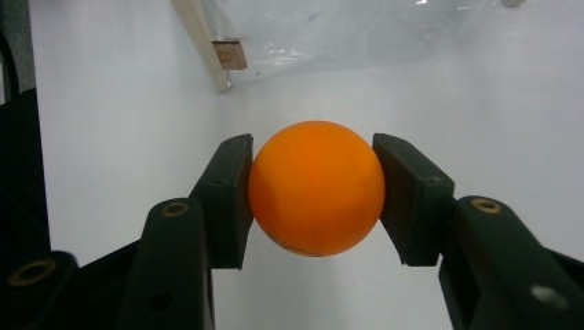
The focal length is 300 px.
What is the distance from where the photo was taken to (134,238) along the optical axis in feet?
0.769

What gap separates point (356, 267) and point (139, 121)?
0.205 m

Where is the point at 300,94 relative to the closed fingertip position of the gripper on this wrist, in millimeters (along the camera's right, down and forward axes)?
(-2, -61, 119)

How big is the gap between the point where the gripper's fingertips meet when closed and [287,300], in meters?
0.138

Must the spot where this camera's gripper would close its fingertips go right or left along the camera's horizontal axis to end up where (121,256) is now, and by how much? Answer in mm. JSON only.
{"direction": "left", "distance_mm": 48}

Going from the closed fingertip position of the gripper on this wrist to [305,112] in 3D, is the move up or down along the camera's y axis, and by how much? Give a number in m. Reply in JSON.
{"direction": "up", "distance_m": 0.047}

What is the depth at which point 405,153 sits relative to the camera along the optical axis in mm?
90

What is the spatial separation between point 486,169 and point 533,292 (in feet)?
0.618

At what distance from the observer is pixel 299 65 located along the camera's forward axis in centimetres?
23.4

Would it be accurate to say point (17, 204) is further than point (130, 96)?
Yes

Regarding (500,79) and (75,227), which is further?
(75,227)

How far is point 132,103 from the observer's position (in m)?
0.248

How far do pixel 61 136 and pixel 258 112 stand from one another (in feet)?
0.563

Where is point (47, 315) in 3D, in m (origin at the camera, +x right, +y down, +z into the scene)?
(-0.039, 0.024, 0.048)

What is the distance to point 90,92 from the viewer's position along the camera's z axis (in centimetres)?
25.4

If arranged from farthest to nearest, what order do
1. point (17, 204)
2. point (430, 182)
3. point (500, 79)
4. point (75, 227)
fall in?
point (17, 204) > point (75, 227) > point (500, 79) > point (430, 182)

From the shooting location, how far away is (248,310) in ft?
0.713

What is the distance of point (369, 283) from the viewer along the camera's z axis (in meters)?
0.210

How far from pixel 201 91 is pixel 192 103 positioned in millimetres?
13

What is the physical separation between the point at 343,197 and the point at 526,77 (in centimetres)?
21.2

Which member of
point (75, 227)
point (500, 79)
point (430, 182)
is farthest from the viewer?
point (75, 227)

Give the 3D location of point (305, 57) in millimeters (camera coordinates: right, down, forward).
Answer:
(11, -84, 234)

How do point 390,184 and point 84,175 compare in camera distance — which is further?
point 84,175

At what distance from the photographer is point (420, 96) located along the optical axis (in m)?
0.220

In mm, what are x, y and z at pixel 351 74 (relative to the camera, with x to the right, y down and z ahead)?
(46, -69, 228)

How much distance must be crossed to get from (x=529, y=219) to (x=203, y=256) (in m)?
0.230

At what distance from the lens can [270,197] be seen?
8.7 cm
